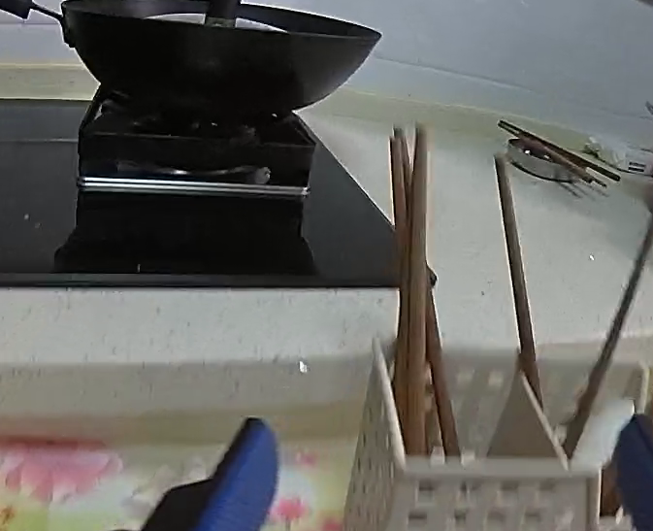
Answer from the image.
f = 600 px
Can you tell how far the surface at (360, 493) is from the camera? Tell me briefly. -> About 0.277 meters from the camera.
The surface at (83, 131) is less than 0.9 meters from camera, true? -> yep
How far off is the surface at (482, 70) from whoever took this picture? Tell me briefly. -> The surface at (482, 70) sits about 0.942 meters away.
